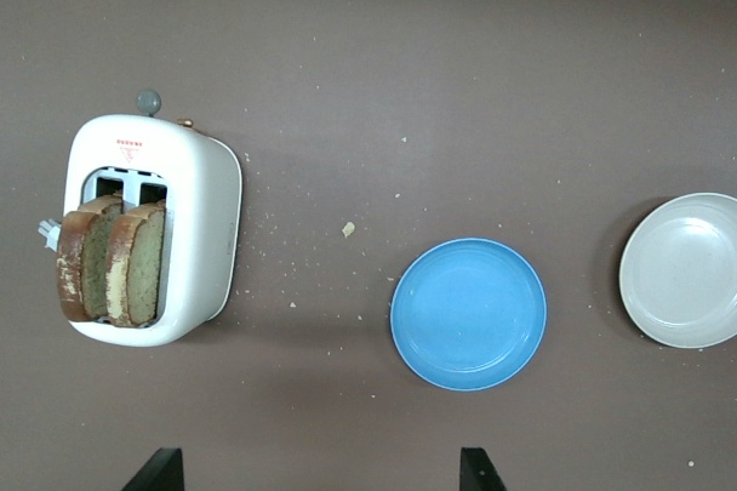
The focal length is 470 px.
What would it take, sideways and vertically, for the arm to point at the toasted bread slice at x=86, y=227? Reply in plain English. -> 0.209 m to the left and 0.086 m up, then it's aligned.
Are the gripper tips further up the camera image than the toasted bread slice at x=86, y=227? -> No.
